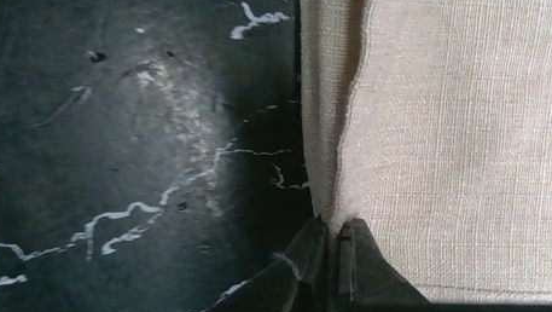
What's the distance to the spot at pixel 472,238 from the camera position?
15.8 centimeters
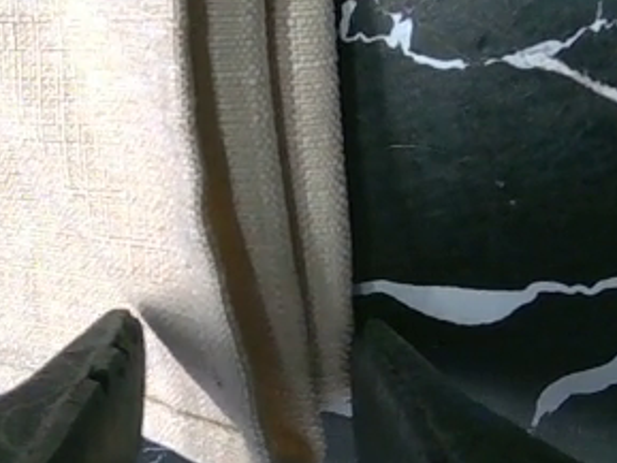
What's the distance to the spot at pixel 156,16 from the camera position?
13.5 centimeters
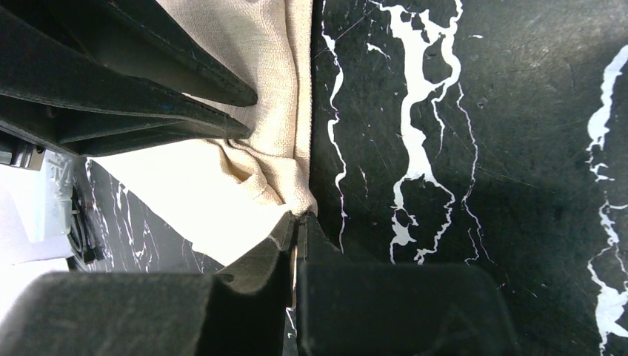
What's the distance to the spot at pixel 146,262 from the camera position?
34.7 centimeters
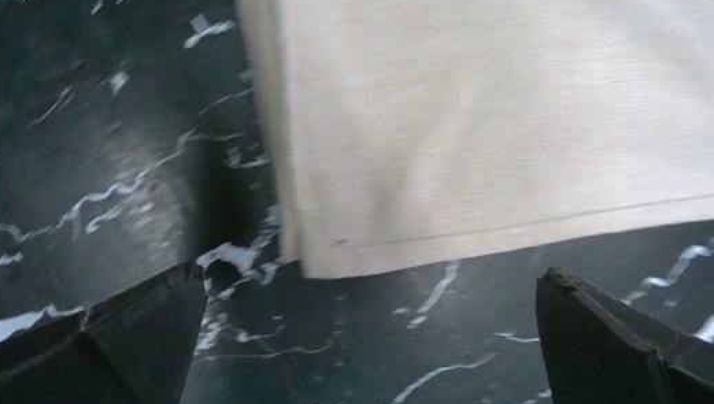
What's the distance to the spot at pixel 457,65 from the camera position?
21.8 centimeters
